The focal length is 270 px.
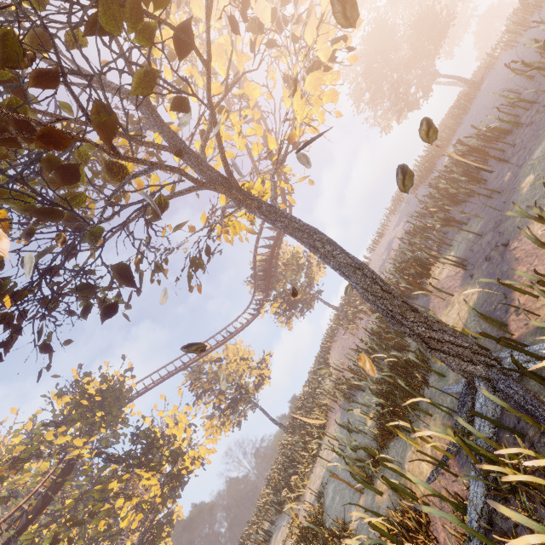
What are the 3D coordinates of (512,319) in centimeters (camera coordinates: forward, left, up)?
(520, -457, -90)

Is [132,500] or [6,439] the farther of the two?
[6,439]

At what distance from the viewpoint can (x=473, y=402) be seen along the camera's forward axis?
460cm

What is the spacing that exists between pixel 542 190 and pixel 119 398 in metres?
29.7

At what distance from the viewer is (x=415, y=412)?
7.04 metres

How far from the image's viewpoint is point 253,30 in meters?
5.96

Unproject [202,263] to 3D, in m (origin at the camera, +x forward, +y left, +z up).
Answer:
(7.48, 1.93, 0.25)

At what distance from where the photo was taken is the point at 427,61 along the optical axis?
2847 cm

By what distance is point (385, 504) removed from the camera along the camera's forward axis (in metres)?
6.43

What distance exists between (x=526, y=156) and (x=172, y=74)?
36.8 ft

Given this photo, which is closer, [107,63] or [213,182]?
[107,63]

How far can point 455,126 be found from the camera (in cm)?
2489

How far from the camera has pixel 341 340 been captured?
26.1m

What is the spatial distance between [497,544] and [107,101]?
273 inches

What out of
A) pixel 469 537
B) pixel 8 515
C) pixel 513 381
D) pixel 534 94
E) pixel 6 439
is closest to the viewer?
pixel 469 537

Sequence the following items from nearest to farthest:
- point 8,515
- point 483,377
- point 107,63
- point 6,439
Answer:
point 107,63 → point 483,377 → point 8,515 → point 6,439

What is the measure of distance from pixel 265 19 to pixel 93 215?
27.6ft

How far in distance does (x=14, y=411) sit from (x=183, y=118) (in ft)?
146

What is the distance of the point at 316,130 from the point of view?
7281 mm

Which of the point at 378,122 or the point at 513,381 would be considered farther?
the point at 378,122

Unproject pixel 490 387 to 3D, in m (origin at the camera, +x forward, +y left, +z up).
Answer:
(4.25, -3.41, -1.79)

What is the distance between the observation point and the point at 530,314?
4805 millimetres

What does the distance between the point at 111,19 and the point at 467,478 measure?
6.75 m
